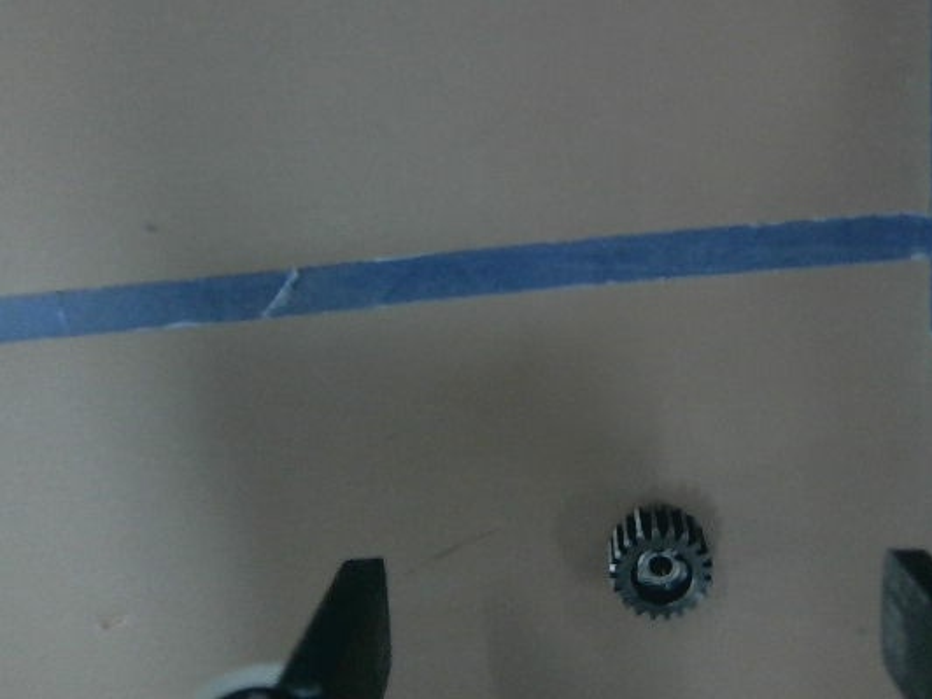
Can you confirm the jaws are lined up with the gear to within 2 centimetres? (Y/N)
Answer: Y
